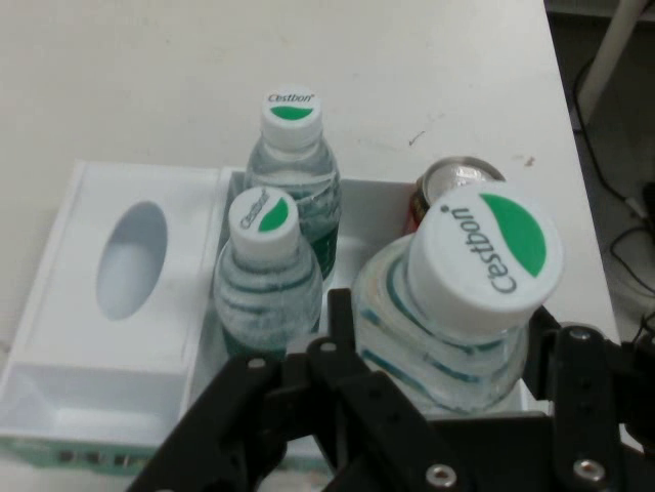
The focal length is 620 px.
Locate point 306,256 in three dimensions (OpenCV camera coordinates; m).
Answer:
(-0.011, 0.006, 0.313)

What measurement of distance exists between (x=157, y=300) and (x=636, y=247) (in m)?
1.042

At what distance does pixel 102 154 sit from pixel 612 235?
3.210 feet

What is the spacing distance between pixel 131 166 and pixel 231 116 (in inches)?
6.24

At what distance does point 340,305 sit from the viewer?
173 mm

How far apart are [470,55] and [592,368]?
552 millimetres

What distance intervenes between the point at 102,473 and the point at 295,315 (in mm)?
177

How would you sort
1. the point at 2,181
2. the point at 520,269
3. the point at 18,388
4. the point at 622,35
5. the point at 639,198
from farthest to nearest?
the point at 639,198 → the point at 622,35 → the point at 2,181 → the point at 18,388 → the point at 520,269

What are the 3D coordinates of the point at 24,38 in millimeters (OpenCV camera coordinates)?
(-296, -201, 608)

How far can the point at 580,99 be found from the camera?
4.170ft

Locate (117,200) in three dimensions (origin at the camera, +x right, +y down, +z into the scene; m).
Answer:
(-0.141, -0.030, 0.417)

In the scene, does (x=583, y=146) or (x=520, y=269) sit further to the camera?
(x=583, y=146)

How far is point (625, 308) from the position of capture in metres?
1.100

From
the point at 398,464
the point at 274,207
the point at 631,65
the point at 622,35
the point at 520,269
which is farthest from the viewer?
the point at 631,65

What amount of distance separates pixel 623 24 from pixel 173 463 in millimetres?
1233

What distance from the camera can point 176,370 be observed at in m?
0.355

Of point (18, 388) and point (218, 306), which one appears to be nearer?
point (218, 306)

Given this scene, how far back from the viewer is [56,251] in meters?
0.394

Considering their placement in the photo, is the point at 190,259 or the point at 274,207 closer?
the point at 274,207

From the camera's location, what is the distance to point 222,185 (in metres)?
0.424

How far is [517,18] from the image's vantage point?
66.0 centimetres

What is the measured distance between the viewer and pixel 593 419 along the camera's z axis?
10.9 cm

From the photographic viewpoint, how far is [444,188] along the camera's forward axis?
1.271 ft
